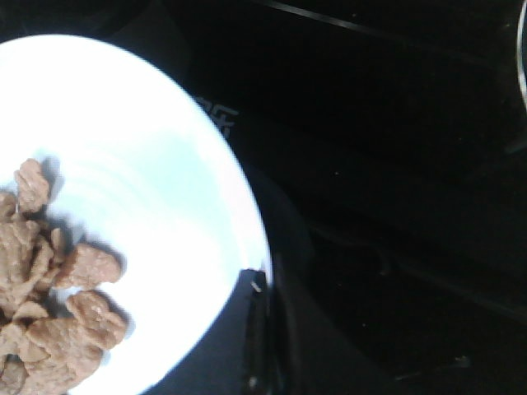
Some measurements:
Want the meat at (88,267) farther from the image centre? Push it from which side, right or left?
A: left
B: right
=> B
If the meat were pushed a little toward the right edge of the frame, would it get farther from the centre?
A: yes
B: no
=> B
